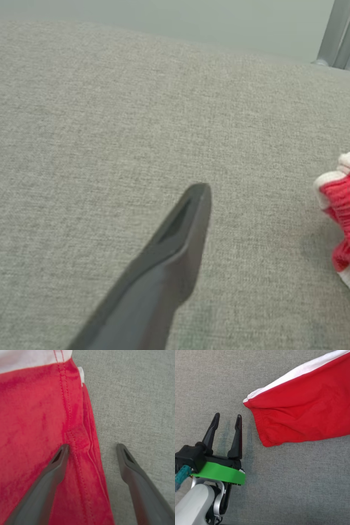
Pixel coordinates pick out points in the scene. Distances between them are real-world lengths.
distance the point at (87, 285) and the point at (45, 58)
Tell me briefly. Best guess: 18.9 centimeters.
distance the point at (53, 346) and the point at (58, 48)
Tell me briefly. Best guess: 22.4 centimeters.
distance the point at (254, 248) and the point at (192, 107)
Tell me briefly. Best guess: 11.5 centimeters.
Give me the range from the camera to the point at (58, 48). Tell me briefly. Roughly 29.7 centimeters.
